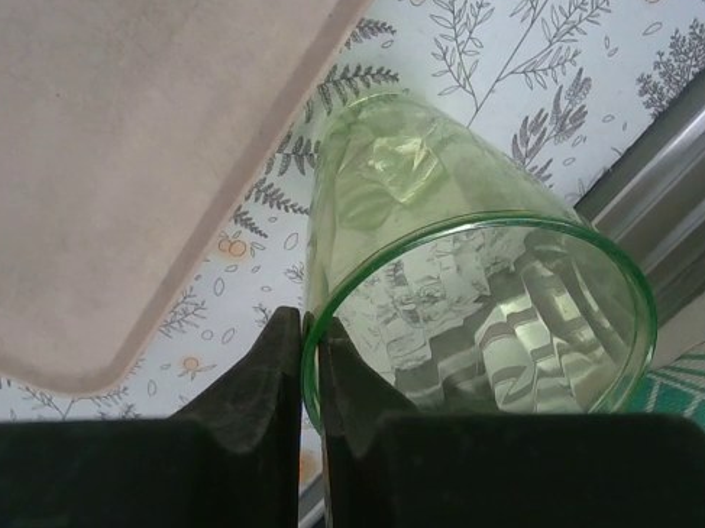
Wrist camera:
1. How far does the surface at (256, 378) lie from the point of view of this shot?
Approximately 9.6 cm
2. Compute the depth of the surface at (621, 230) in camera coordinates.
Approximately 30.3 cm
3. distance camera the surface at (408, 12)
Approximately 23.1 cm
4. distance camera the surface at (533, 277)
Approximately 16.4 cm
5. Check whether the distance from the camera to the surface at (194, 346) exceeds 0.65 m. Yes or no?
No
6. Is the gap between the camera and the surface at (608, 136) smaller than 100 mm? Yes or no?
No
